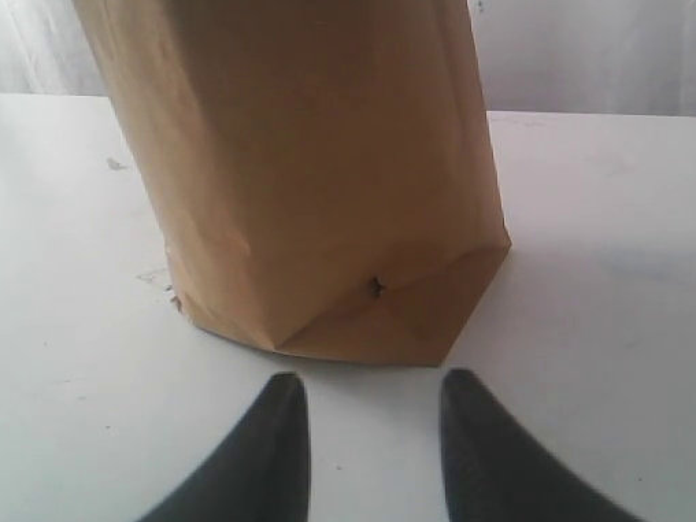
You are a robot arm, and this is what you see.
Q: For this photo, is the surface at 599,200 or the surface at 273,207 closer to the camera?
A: the surface at 273,207
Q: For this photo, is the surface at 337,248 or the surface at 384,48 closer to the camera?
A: the surface at 384,48
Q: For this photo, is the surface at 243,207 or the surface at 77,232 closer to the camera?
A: the surface at 243,207
